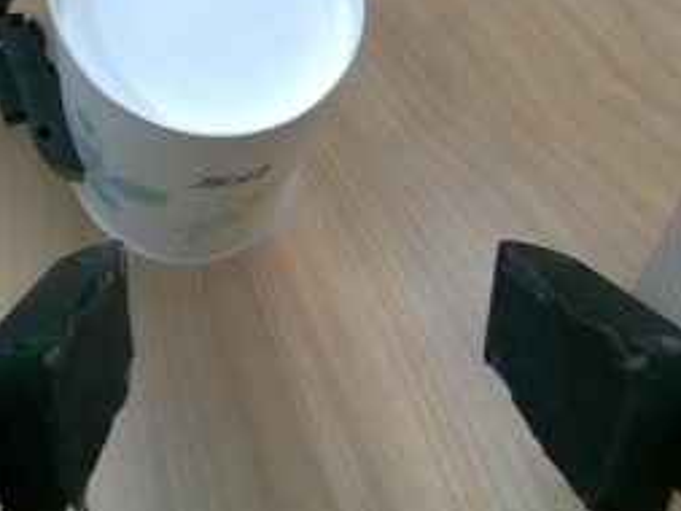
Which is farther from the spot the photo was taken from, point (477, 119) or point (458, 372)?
point (477, 119)
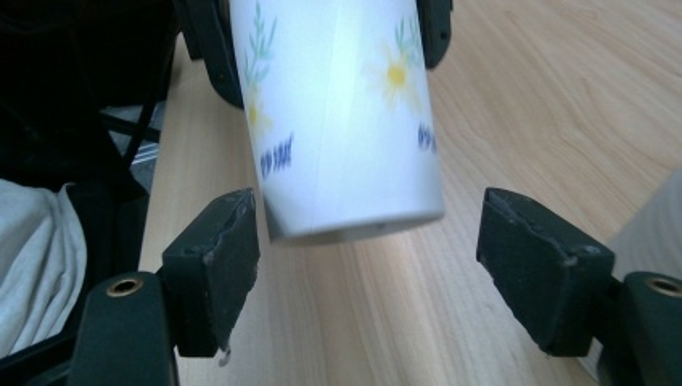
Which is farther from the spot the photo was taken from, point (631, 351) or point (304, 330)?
point (304, 330)
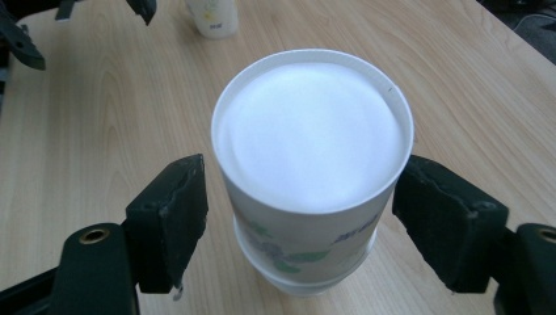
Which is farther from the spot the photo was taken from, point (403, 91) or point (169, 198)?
point (403, 91)
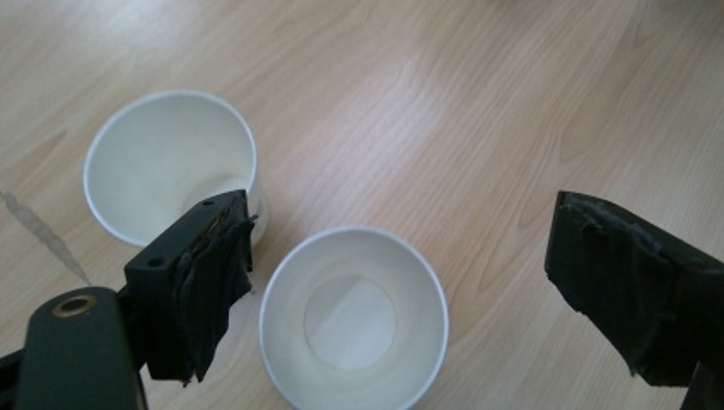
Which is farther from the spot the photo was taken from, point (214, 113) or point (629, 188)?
point (629, 188)
